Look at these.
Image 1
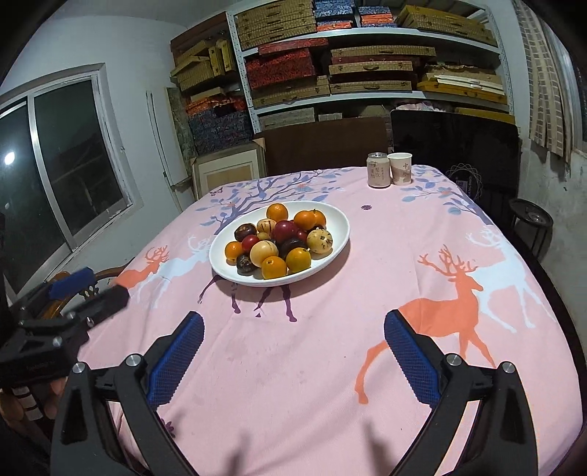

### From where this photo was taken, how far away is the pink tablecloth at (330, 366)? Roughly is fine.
22 centimeters

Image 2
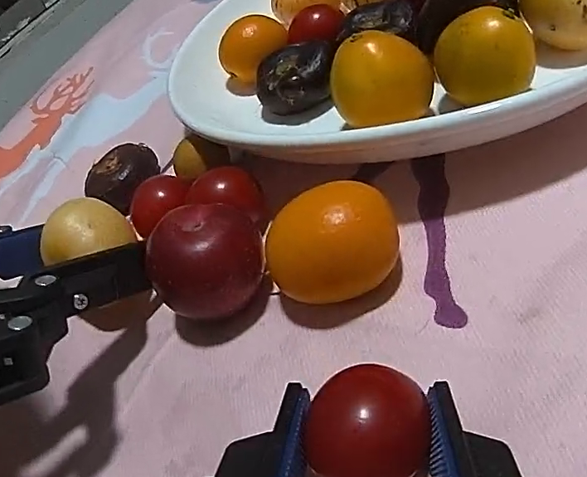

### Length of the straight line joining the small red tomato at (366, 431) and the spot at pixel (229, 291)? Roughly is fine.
7 centimeters

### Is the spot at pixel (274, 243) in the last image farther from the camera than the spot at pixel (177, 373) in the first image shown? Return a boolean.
true

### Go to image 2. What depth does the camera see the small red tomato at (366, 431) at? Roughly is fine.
10 centimeters

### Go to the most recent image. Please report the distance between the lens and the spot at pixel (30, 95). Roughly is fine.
125 centimeters

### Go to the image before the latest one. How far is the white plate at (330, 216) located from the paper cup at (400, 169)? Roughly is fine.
29 centimeters

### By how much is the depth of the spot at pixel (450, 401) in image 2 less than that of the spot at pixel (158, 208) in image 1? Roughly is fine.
132 centimeters

